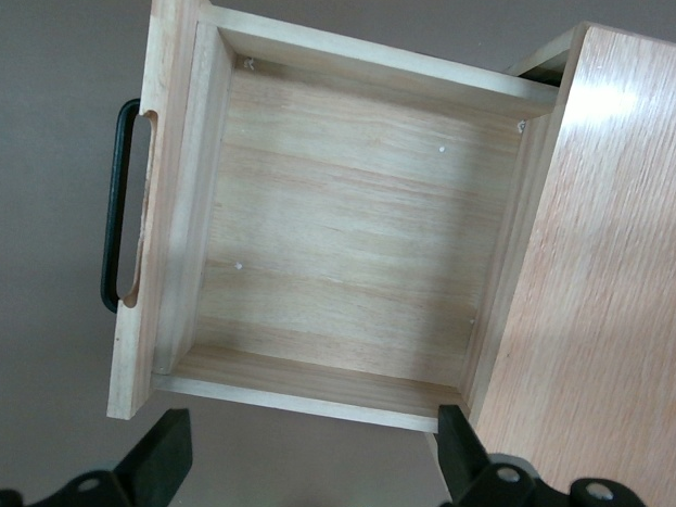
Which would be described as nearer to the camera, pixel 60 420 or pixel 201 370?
pixel 201 370

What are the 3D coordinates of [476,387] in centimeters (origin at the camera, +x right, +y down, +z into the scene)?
(10.3, 9.9, 30.7)

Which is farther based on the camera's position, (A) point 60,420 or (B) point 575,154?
(A) point 60,420

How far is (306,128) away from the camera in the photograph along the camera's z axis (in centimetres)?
36.5

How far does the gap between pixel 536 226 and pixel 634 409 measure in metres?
0.156

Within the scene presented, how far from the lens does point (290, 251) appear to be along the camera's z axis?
1.259 feet

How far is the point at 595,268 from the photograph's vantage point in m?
0.276

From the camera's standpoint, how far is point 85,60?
0.546 metres

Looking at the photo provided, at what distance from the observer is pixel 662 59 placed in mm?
254

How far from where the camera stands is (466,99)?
338mm

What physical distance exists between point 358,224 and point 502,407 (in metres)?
0.189

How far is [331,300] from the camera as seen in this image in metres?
0.394

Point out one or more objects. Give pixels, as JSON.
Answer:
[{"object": "handle", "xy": [117, 203]}]

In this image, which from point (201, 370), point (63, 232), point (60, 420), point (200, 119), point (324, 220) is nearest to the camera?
point (200, 119)

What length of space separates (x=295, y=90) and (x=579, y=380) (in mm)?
314

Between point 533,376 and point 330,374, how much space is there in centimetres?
17.7

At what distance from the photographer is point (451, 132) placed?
369 mm

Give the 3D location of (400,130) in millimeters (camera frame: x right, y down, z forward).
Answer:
(55, -107, 367)
